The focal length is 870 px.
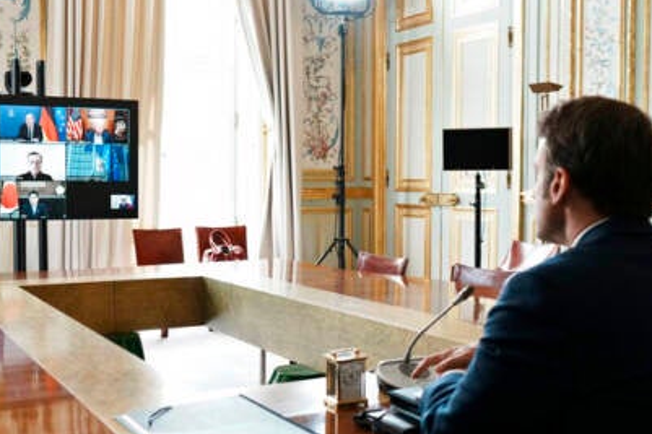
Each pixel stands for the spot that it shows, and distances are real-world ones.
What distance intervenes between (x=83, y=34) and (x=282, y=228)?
2014 millimetres

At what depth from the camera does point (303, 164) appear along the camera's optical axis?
6786mm

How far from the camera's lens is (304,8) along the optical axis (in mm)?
6765

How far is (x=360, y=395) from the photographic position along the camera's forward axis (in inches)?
60.6

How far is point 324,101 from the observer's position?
6886mm

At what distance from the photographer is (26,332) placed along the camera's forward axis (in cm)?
222

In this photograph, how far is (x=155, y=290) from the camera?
339 cm

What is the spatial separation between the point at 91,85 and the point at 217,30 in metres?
1.30

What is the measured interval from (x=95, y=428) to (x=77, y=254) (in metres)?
4.57

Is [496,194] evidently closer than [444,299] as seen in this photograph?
No

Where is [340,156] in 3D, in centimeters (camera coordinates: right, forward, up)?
(11, 687, 47)

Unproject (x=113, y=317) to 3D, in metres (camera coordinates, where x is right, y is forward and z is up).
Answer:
(-0.82, 3.30, -0.39)

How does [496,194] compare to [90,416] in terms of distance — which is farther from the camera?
[496,194]

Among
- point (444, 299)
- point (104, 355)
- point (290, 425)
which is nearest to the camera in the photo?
point (290, 425)

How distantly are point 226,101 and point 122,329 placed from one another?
145 inches

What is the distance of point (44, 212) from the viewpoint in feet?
14.4

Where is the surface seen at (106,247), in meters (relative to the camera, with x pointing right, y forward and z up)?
(-1.50, 5.84, -0.21)

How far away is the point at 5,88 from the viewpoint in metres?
5.54

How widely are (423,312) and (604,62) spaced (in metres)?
2.90

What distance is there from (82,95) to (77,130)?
1.40 meters

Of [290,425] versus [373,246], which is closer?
[290,425]

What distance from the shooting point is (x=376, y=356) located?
7.78ft

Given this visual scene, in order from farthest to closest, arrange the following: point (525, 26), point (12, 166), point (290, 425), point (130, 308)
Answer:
point (525, 26) → point (12, 166) → point (130, 308) → point (290, 425)
